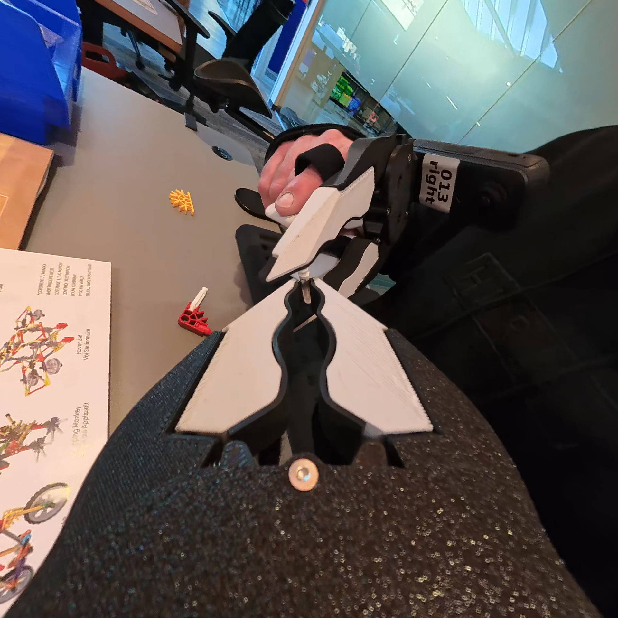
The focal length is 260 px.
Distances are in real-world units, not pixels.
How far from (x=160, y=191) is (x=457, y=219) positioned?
0.31 m

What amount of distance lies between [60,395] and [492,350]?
34.1 centimetres

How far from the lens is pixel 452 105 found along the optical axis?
292.2cm

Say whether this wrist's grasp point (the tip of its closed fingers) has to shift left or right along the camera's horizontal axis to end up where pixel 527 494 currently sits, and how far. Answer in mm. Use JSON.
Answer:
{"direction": "right", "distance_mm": 44}

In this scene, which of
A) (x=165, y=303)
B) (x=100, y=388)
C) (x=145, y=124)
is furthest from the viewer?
(x=145, y=124)

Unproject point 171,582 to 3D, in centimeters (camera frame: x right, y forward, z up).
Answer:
(-2.1, 3.9, -4.1)

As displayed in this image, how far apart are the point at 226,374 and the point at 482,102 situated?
3922 millimetres

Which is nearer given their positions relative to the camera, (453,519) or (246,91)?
(453,519)

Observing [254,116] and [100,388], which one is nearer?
[100,388]

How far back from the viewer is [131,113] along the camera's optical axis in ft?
1.19

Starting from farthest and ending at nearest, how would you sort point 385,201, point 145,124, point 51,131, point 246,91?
point 246,91, point 145,124, point 51,131, point 385,201

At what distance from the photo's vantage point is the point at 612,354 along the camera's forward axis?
0.659 ft

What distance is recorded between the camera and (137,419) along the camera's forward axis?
0.07 meters

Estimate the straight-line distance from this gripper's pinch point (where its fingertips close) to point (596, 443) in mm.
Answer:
247

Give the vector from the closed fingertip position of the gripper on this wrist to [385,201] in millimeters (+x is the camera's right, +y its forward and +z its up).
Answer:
(54, 34, 61)

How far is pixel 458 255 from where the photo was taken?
1.045 ft

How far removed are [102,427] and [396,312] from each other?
1.031ft

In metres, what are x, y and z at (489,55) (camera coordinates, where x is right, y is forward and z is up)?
(1.837, 2.636, 2.580)

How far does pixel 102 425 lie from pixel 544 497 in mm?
321

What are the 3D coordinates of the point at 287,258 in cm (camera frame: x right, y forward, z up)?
(-1.1, 13.3, 2.6)

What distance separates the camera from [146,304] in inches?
8.51

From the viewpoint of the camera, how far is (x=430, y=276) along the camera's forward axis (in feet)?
1.09

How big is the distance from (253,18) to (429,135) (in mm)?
2668

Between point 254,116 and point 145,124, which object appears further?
point 254,116

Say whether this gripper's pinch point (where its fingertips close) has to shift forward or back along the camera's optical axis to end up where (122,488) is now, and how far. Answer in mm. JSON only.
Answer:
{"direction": "back", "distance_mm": 99}

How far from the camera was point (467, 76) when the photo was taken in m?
2.79

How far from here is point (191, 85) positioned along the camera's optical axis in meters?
1.54
